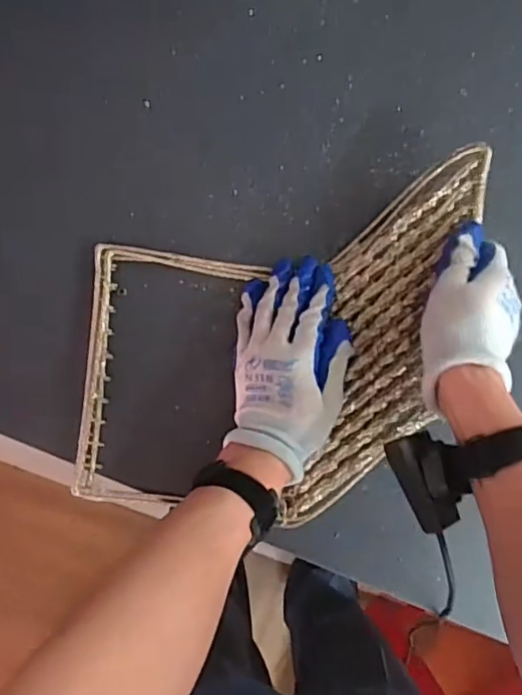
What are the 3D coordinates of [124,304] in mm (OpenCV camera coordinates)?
(-120, -37, 494)

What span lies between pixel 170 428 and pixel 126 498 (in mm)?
74

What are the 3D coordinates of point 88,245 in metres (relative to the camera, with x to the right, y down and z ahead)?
(-0.152, -0.090, 0.496)

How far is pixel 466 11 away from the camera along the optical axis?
1.616ft

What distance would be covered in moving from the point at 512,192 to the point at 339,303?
0.193 m

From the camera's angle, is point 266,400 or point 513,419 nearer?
point 513,419

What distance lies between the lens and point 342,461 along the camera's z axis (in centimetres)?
48.0

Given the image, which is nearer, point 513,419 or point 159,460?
point 513,419

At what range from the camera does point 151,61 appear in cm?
49.5

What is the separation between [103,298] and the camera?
489mm

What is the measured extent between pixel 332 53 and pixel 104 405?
14.48 inches

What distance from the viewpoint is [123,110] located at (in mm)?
498

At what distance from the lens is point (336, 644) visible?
810 millimetres

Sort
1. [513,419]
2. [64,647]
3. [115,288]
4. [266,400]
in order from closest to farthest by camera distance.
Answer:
[64,647], [513,419], [266,400], [115,288]

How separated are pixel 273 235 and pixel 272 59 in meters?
0.153

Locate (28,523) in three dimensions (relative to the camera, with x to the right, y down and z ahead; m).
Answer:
(-0.488, 0.369, 1.177)

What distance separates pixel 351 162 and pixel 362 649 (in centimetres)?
64.9

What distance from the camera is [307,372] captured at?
17.28 inches

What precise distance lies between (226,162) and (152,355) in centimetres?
18.2

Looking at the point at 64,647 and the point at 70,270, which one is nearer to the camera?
the point at 64,647

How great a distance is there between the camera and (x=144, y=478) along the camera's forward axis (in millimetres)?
500

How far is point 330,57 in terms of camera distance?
0.492 metres

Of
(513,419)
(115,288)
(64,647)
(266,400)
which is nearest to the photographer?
(64,647)
